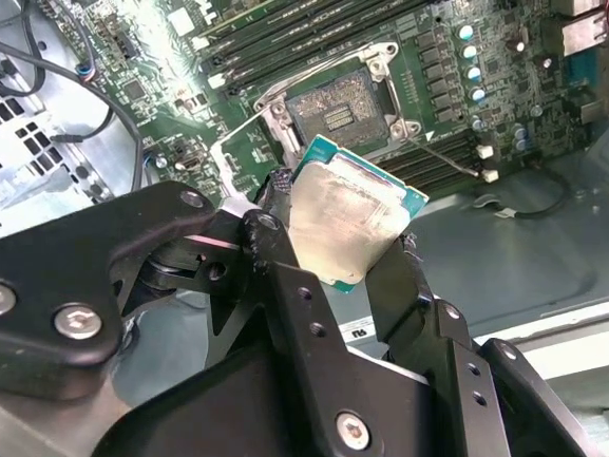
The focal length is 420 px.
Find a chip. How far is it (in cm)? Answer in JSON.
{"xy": [343, 111], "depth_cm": 28.8}
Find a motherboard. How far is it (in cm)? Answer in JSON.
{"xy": [230, 84], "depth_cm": 27.5}
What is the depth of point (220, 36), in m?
0.257
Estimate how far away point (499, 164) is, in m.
0.311
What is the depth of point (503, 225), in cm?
28.4
